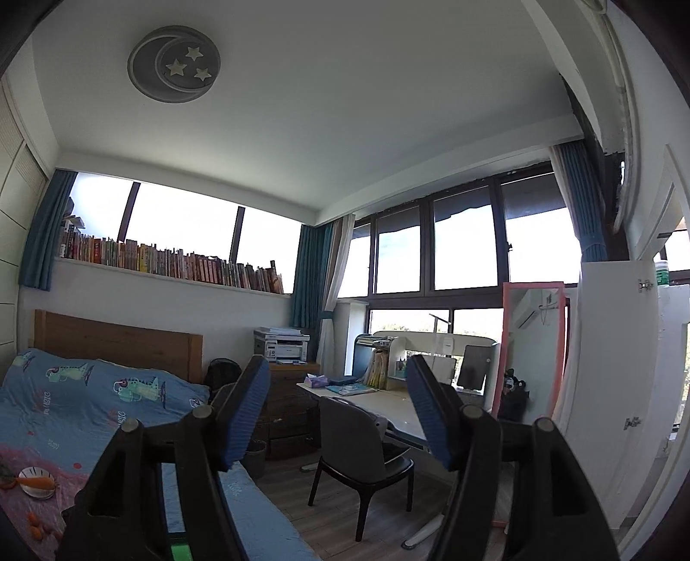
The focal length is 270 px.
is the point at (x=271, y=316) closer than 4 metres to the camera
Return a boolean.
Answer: true
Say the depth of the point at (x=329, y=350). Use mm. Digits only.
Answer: 2383
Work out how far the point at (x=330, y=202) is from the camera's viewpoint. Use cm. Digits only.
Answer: 242.7
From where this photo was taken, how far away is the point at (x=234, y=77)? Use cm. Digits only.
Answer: 92.8
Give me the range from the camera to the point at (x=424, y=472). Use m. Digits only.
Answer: 1.484
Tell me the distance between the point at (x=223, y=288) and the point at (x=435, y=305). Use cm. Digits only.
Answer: 171.6
